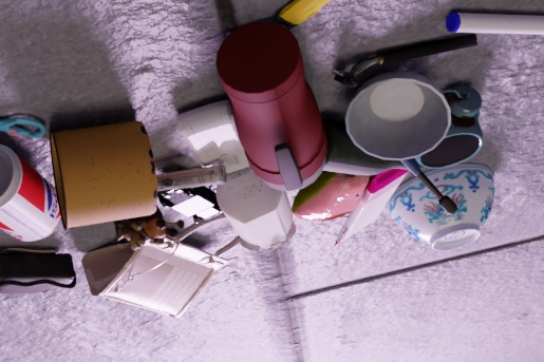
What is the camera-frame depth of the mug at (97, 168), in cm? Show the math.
Edges: (54, 180), (154, 167)
True size across the view ≈ 10.1 cm
Apparent size = √((154 - 54)² + (180 - 167)²) = 101 px
Focal length ≈ 970 px
Distance from the camera = focal length · true size / apparent size = 970 · 10.1 / 101 = 97.0 cm
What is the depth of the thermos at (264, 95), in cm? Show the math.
Edges: (247, 24), (299, 188)
True size across the view ≈ 16.7 cm
Apparent size = √((299 - 247)² + (188 - 24)²) = 172 px
Distance from the camera = focal length · true size / apparent size = 970 · 16.7 / 172 = 94.2 cm
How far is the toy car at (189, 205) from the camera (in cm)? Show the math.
Edges: (159, 209), (218, 204)
True size across the view ≈ 6.9 cm
Apparent size = √((218 - 159)² + (209 - 204)²) = 59 px
Distance from the camera = focal length · true size / apparent size = 970 · 6.9 / 59 = 113.4 cm
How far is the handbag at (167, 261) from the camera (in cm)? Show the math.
Edges: (84, 255), (235, 244)
True size across the view ≈ 19.8 cm
Apparent size = √((235 - 84)² + (255 - 244)²) = 151 px
Distance from the camera = focal length · true size / apparent size = 970 · 19.8 / 151 = 127.2 cm
